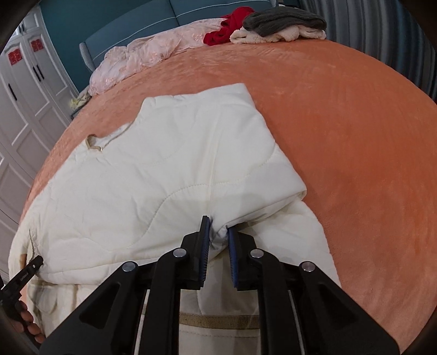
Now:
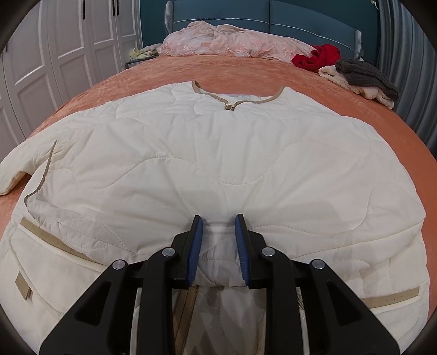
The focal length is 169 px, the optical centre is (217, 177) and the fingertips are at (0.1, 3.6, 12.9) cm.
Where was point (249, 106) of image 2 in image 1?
[114, 142]
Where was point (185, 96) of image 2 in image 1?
[80, 157]
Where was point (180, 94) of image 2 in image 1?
[78, 157]
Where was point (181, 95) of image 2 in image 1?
[78, 158]
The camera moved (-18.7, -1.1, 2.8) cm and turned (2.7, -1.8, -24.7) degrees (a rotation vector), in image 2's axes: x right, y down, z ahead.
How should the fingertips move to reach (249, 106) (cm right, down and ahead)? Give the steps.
In image 1: (114, 142)
Lens distortion: too large to triangulate
Depth by eye ~ 22.7 cm
Right of the camera ~ 4.6 cm
Down from the camera ~ -10.3 cm
Offset = (right, down, depth) - fingertips = (4.6, -10.3, 22.7) - (0.1, 3.6, 12.9) = (4.5, -13.9, 9.8) cm
Would the fingertips close on that exact spot? no
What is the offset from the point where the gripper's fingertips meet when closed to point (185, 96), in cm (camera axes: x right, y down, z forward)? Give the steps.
In image 1: (80, 157)
Lens distortion: too large to triangulate
Depth by eye ~ 25.1 cm
Right of the camera ~ -5.3 cm
Down from the camera ~ -13.4 cm
Offset = (right, down, depth) - fingertips = (-5.3, -13.4, 25.1) - (0.1, 3.6, 12.9) = (-5.4, -17.0, 12.2) cm
Would the fingertips close on that exact spot? no
